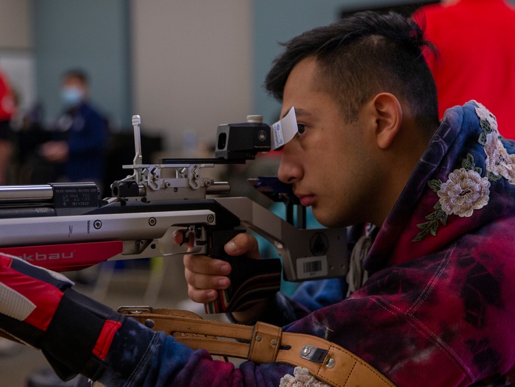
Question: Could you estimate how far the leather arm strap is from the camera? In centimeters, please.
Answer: 110.0

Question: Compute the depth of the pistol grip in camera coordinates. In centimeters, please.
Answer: 130.6

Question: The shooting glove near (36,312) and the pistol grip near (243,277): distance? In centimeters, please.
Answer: 34.2

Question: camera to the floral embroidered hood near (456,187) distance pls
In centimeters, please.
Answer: 109.9

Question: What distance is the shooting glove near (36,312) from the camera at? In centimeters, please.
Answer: 103.9

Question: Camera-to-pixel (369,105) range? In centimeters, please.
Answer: 117.3

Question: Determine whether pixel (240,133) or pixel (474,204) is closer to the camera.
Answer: pixel (474,204)

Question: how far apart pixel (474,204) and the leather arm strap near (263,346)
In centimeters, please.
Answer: 27.2

